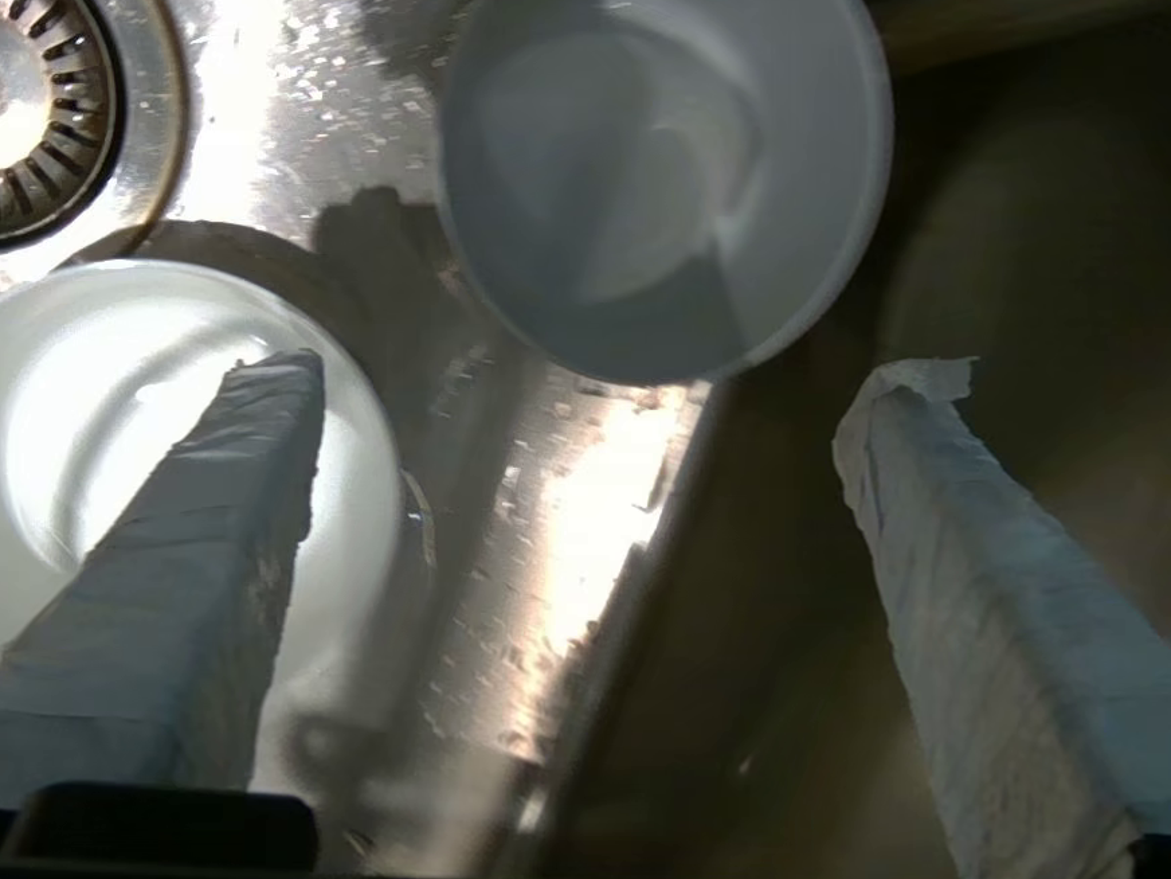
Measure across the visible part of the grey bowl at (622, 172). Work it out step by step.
Real size ≈ 12.5 cm
Edge pixels: (438, 172), (889, 172)
Apparent size = 889 − 438 = 451 px
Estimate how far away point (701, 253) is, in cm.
27.5
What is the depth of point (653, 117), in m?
0.267
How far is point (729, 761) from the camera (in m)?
0.248
